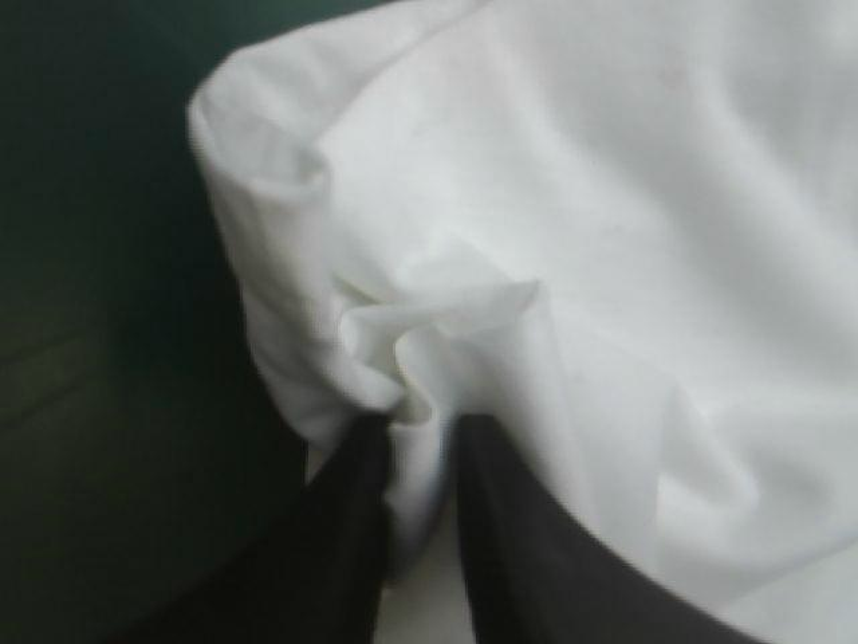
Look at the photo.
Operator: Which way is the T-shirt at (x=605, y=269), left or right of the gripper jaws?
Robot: Right
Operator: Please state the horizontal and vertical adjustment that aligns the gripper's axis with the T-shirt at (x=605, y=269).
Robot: 0.036 m to the right and 0.028 m up
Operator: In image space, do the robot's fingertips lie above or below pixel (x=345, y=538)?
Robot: Above
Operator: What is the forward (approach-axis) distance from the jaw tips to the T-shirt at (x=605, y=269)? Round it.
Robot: About 1 inch
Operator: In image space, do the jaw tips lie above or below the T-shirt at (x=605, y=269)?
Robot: Below
